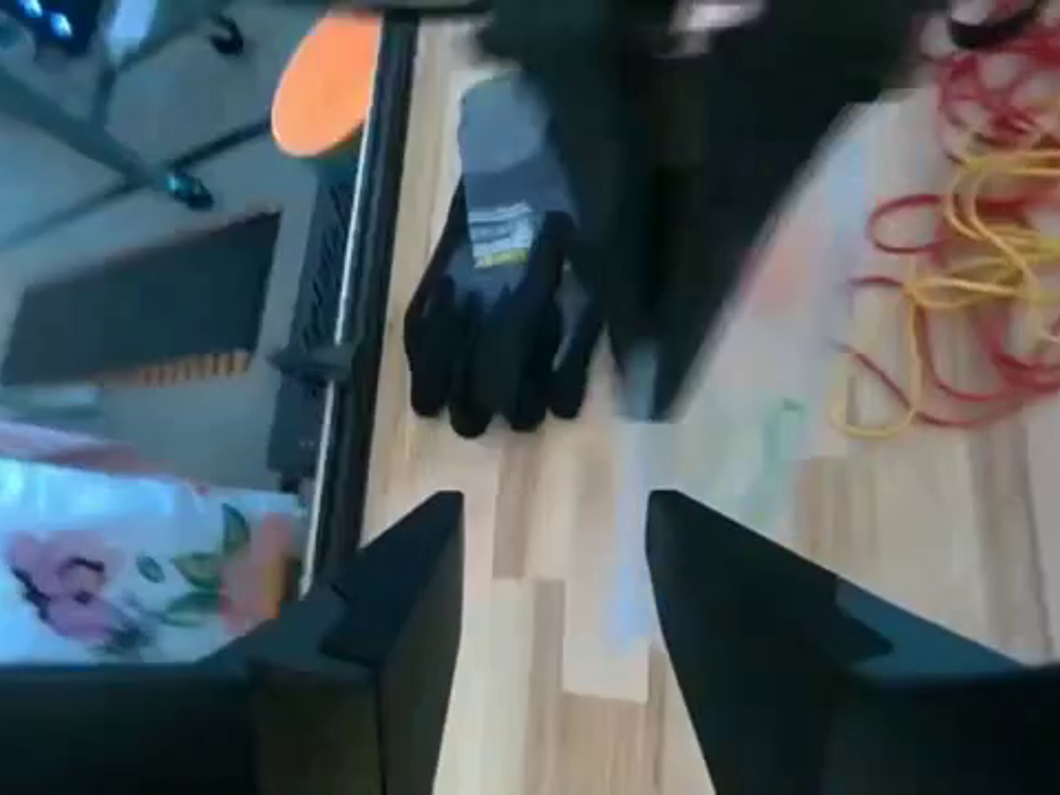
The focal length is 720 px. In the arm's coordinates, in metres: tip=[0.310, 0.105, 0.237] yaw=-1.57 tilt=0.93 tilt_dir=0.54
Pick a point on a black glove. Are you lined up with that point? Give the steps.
Black glove: pixel (504, 288)
Where the gripper would land if lowered vertically: (852, 640)
Offset right in the picture ≈ -0.139 m
Offset up in the picture ≈ 0.193 m
Picture right, in the arm's axes = (cos(yaw), sin(yaw)) = (cos(-1.57), sin(-1.57)) = (0.001, -1.000)
Picture up, in the arm's axes = (-sin(yaw), cos(yaw)) = (1.000, 0.001)
Move = offset right × picture right + offset up × picture up = -0.139 × (0.001, -1.000) + 0.193 × (1.000, 0.001) = (0.193, 0.139) m
Target = tip + move = (0.310, 0.105) + (0.193, 0.139) = (0.503, 0.244) m
Length of the move = √(0.193² + 0.139²) = 0.238 m
Lined up (within 0.02 m)? 0.238 ≥ 0.02, so no
